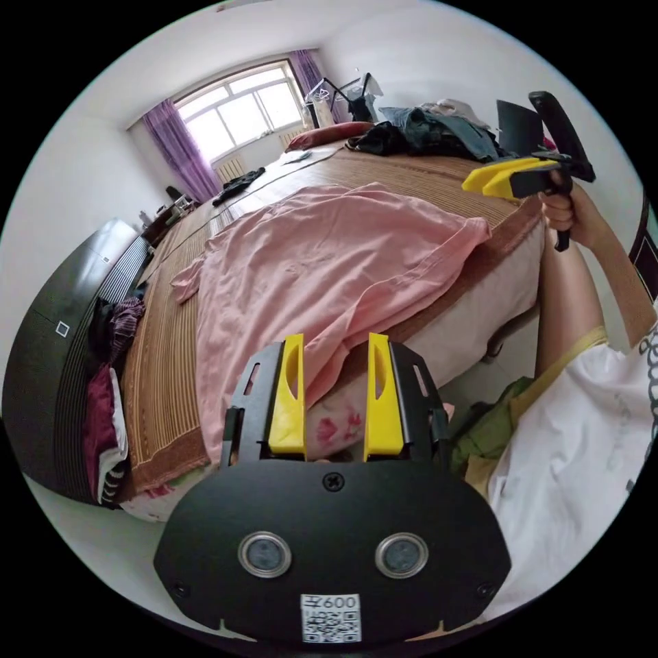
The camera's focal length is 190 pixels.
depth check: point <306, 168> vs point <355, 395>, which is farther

Looks like point <306, 168>.

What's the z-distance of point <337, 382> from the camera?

The depth is 30.5 cm.

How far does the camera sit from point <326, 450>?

About 33.3 cm.

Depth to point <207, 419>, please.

Estimated at 29.9 cm.

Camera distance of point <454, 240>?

Somewhere near 32.1 cm.

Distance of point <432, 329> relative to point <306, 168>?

Roughly 135.6 cm in a straight line.

